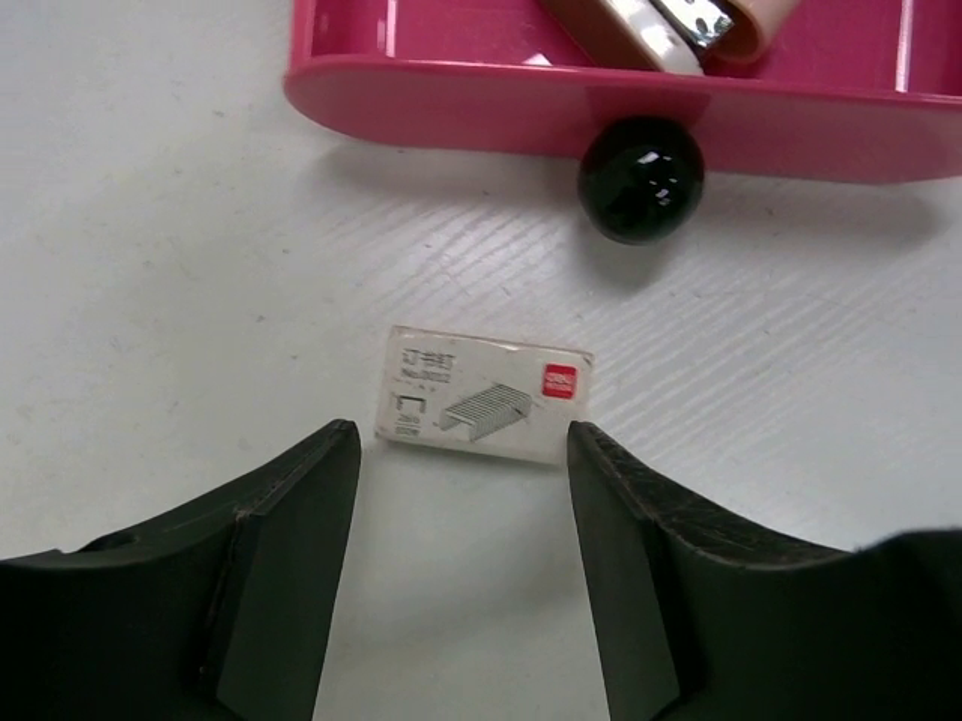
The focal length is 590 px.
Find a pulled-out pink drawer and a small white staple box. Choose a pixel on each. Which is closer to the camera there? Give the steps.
Pulled-out pink drawer: pixel (451, 105), depth ≈ 13.9 cm
Small white staple box: pixel (484, 397), depth ≈ 16.4 cm
Depths: 13.9 < 16.4
Answer: pulled-out pink drawer
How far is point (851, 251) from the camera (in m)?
0.16
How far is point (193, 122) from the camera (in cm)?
17.4
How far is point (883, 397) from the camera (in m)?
0.16
